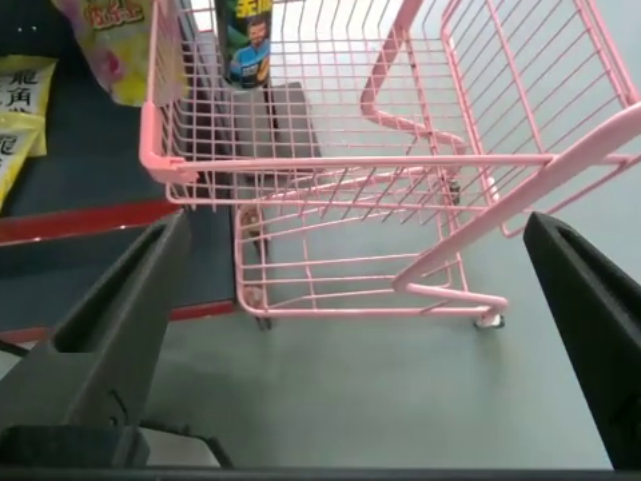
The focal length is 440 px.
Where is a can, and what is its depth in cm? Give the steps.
Pixel: (245, 66)
Endpoints: (219, 44), (270, 44)
Span in pixels = 270 − 219 = 51 px
Real span ≈ 6.2 cm
Depth = focal length × real span ÷ span in pixels = 440 × 6.2 ÷ 51 = 53.5 cm
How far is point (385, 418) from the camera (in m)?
1.052
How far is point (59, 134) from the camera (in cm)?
67.8
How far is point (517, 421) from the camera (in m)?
1.057
